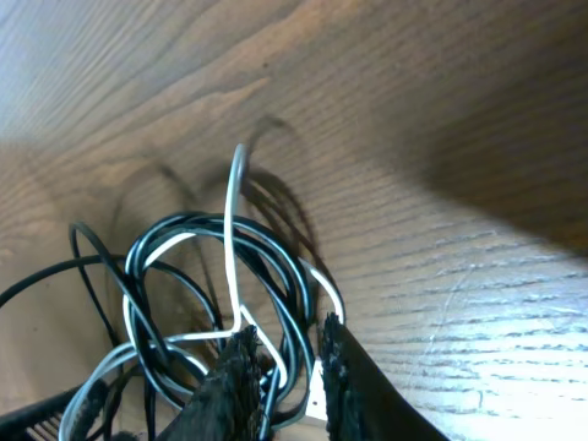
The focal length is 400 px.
**Question:** please estimate depth for the surface at [450, 36]
[A] 5 inches
[B] 11 inches
[C] 2 inches
**Answer:** [A]

**Question:** Is the distance from the camera to the surface at [551, 300] smaller than the distance from the camera to the surface at [74, 309]?
[A] Yes
[B] No
**Answer:** [A]

**Question:** What's the z-distance of the surface at [69, 224] from the camera?
[A] 35 inches
[B] 13 inches
[C] 56 inches
[D] 21 inches
**Answer:** [B]

**Question:** From the camera's point of view, is the surface at [336, 49] or the surface at [455, 118] farther away?
[A] the surface at [336, 49]
[B] the surface at [455, 118]
**Answer:** [A]

**Question:** Estimate depth: the surface at [572, 317].
[A] 2 inches
[B] 5 inches
**Answer:** [B]

**Question:** Calculate the distance from the surface at [455, 118] to the surface at [336, 49].
[A] 4 inches
[B] 2 inches
**Answer:** [B]

